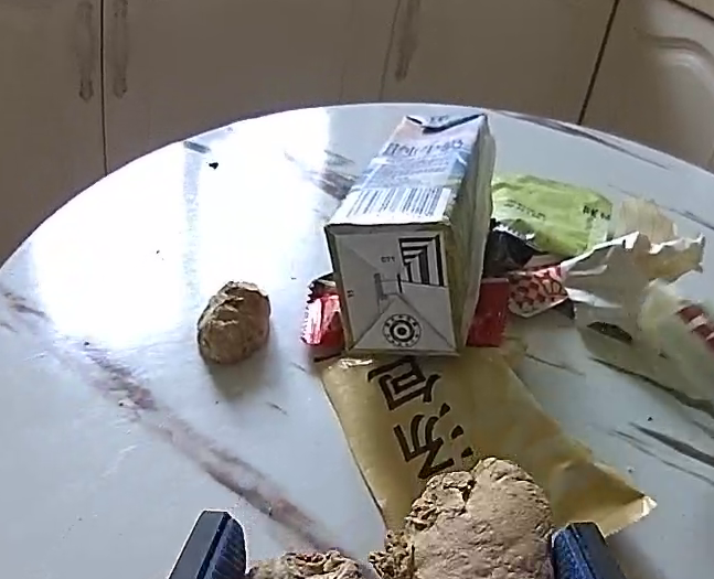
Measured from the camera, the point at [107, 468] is 8.3 inches away.
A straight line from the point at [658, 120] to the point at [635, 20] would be 7.4 inches long.
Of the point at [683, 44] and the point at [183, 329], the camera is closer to the point at [183, 329].
